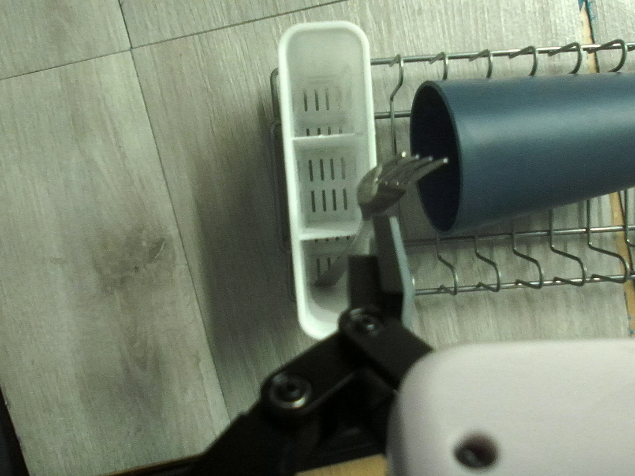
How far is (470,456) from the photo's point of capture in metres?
0.065

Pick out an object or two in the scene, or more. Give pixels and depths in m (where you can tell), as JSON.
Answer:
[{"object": "fork", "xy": [390, 181]}, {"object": "blue cup", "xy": [570, 145], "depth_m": 0.244}, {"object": "caddy", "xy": [328, 185], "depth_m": 0.325}]

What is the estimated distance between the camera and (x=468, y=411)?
0.228 feet

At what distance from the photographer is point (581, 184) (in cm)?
25.7

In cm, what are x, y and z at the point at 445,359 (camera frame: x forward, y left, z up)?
(7.8, -2.1, -2.0)

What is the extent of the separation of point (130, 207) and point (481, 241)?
0.841 ft

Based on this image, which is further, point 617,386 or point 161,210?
point 161,210

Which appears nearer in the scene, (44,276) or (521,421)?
(521,421)

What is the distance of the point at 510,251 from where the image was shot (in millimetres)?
345

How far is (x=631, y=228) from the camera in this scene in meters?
0.336

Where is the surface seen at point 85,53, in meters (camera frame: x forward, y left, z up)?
(0.337, 0.161, 0.128)

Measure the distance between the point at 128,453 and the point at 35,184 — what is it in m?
0.213

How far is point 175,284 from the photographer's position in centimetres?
35.5

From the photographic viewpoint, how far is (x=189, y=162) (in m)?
0.344

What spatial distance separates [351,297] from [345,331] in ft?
0.063

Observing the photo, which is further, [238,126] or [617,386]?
[238,126]

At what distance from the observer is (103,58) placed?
1.105 feet

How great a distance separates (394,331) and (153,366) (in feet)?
1.001
